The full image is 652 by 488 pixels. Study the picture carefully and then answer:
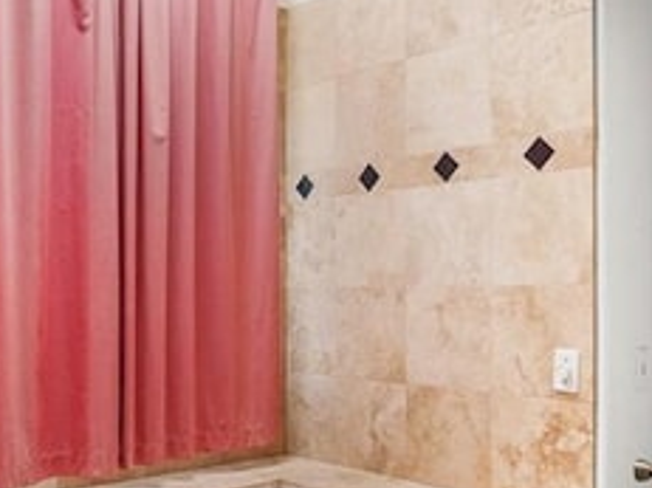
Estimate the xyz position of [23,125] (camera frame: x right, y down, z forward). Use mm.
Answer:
(-768, -296, 2022)

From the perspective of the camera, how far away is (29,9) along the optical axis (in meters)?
2.05

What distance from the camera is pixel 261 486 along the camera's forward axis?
2403 millimetres

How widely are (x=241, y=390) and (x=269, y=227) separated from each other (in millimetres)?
539

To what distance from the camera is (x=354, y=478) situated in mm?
2491

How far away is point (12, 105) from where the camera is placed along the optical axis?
1.99m

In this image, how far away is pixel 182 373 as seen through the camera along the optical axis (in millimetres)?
2372

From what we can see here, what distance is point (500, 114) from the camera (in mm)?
2276

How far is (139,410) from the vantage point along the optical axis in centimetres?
227

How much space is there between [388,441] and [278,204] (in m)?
0.86

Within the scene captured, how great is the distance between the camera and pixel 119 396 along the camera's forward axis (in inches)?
87.6

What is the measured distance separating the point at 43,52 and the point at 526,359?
1493 millimetres

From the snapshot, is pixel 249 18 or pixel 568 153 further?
pixel 249 18

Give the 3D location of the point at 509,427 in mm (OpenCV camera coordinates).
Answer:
(491, 503, 2202)

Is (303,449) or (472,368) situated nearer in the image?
(472,368)

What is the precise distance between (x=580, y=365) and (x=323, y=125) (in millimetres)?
1186

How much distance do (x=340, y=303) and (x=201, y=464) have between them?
0.70 metres

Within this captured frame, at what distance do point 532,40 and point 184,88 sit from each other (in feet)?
3.21

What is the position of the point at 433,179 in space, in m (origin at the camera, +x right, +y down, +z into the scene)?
(0.31, -0.18, 2.42)

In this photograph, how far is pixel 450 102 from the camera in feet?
7.84
